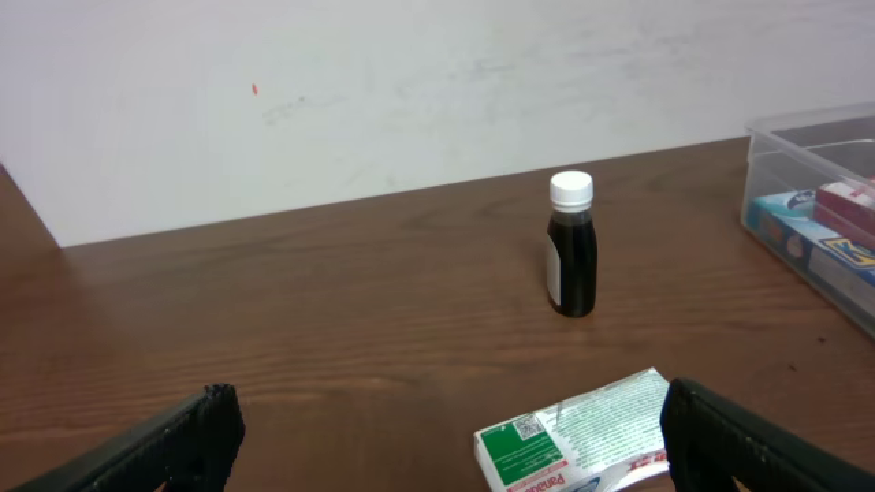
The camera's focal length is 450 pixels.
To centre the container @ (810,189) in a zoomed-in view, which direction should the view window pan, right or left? Right.
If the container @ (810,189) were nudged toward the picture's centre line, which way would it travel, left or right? Left.
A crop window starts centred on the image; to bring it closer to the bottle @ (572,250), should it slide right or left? Right.
